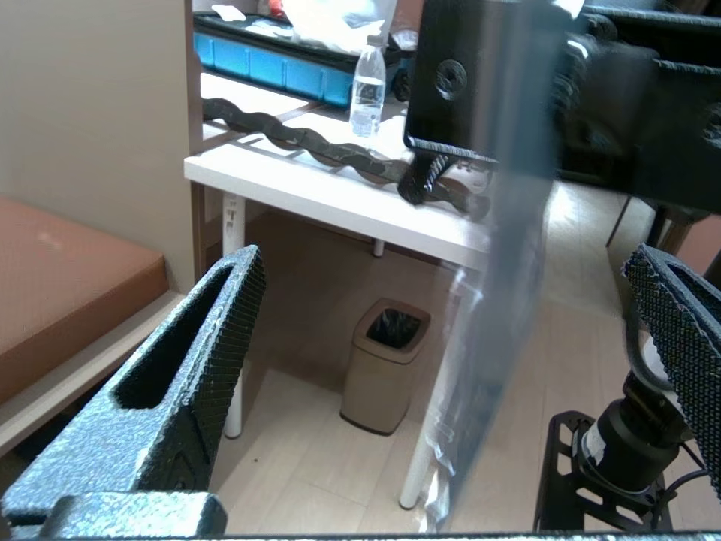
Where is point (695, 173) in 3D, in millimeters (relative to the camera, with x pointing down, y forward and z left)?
(-28, 132, -97)

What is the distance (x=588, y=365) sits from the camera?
1651mm

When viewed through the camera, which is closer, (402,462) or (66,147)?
(66,147)

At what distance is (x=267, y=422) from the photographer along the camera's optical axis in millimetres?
1272

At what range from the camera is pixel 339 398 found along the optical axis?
1.371 metres

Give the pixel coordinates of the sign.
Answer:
(517, 188)

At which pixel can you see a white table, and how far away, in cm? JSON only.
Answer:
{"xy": [346, 195], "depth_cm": 80.9}

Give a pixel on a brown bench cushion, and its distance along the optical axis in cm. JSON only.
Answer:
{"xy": [22, 279], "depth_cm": 82.4}

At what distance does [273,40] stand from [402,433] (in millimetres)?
1036

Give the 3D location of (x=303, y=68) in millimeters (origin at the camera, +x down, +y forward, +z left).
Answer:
(-470, 1159, 131)

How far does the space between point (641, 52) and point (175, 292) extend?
0.994 metres

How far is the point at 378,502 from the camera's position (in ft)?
3.687

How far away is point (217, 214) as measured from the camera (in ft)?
3.152

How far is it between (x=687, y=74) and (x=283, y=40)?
1.145 m

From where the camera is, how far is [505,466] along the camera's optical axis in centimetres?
125.6

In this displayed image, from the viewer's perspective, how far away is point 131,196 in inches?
36.64

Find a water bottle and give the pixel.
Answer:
(369,87)

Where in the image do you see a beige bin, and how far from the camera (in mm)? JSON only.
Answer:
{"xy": [385, 365], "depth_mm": 1166}

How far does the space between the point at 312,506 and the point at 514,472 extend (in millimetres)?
537

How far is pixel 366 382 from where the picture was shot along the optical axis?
1.213 m

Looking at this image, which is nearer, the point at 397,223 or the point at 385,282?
the point at 397,223

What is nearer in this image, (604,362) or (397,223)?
(397,223)
